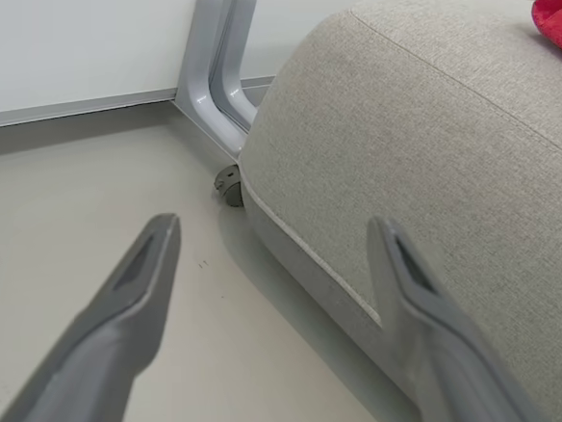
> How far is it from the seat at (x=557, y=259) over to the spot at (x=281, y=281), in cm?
It comes to 35.3cm.
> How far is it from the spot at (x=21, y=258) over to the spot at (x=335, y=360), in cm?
It comes to 39.0cm.
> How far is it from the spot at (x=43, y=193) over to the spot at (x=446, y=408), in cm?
It comes to 63.5cm.
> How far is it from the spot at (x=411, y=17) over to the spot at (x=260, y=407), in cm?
It comes to 42.1cm.
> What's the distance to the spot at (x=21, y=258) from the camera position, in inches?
Its depth is about 20.5in.
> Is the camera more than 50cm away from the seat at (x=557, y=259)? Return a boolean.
false
